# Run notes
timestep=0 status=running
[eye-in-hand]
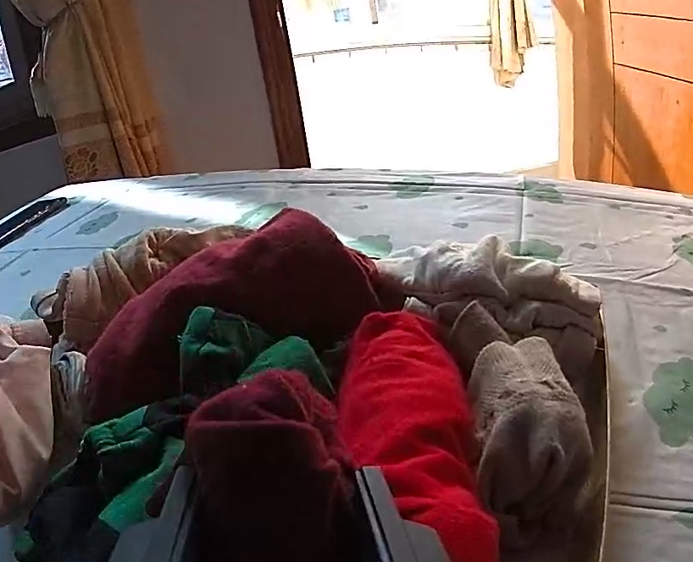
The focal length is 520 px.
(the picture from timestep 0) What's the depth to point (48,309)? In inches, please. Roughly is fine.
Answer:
about 11 inches
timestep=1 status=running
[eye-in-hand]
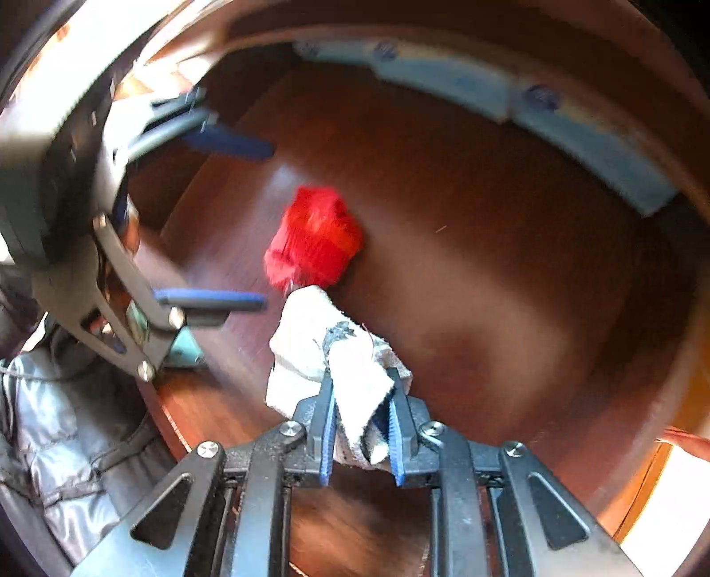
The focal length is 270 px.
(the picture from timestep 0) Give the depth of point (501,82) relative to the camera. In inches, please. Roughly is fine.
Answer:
about 102 inches
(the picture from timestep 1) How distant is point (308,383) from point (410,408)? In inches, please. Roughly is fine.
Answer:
about 2 inches
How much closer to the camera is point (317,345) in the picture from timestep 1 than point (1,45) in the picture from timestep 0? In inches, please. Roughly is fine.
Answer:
37 inches
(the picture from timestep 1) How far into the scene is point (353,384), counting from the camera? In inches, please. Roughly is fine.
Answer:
about 4 inches
